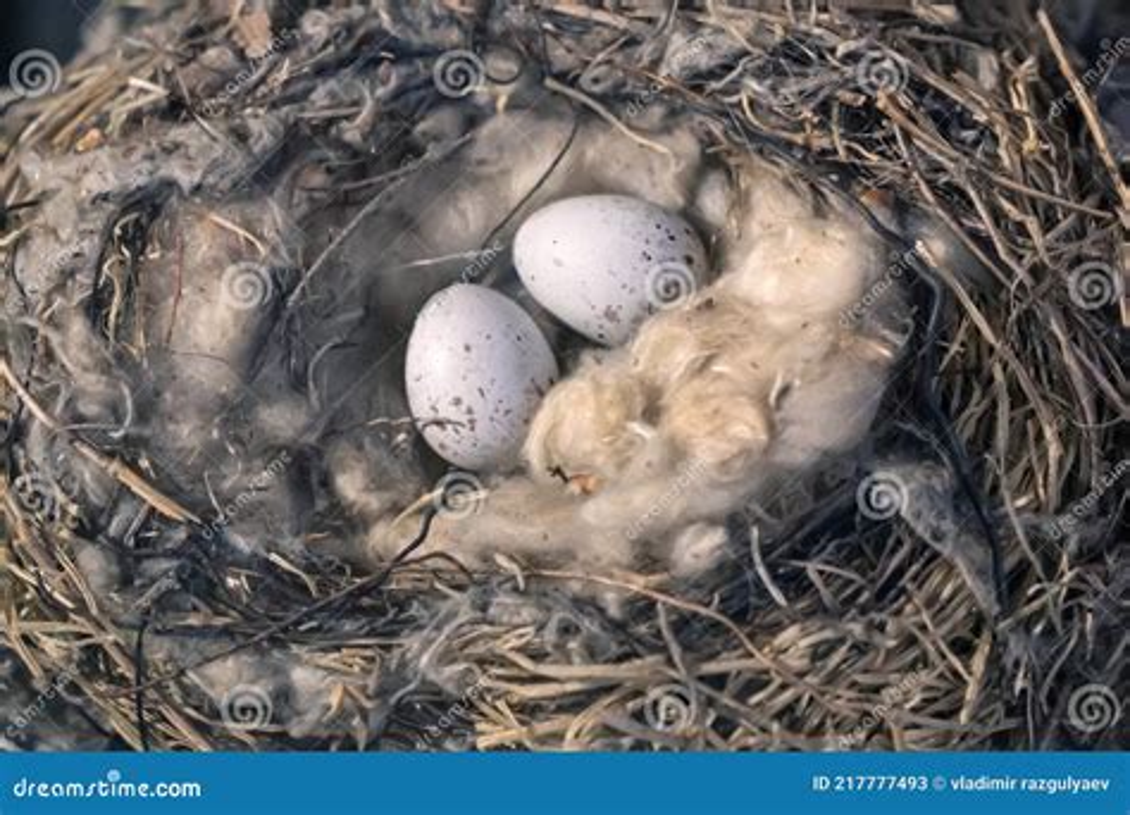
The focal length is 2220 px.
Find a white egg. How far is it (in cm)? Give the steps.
Pixel: (609, 263)
Endpoints: (516, 258), (704, 268)
Size in pixels = sqrt((704 - 516)**2 + (268 - 258)**2) = 188 px
Real size ~ 1.9 cm
Depth = focal length * real size / size in pixels = 2220 * 1.9 / 188 = 22.4 cm
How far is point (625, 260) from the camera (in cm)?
22.2
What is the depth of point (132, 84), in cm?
22.3
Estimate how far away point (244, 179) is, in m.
0.222
